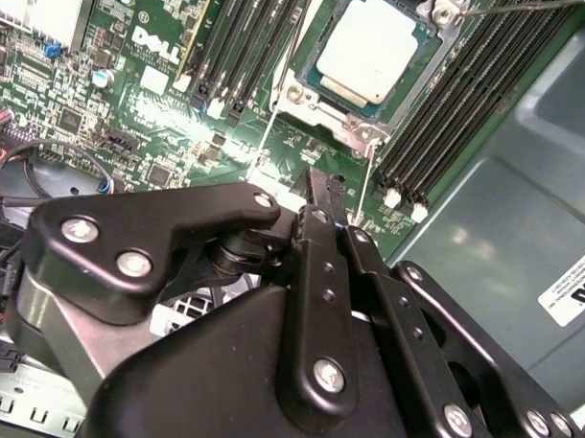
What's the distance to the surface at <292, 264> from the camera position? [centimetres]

About 10 cm from the camera.

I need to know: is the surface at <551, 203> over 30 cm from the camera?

No.

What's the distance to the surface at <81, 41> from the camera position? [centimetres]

The camera is 20 cm from the surface at <81, 41>.

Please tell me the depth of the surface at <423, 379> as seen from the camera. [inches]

Approximately 3 in.

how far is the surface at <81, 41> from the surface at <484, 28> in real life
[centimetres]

I get 21 cm.

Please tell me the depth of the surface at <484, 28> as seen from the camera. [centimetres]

20 cm from the camera.

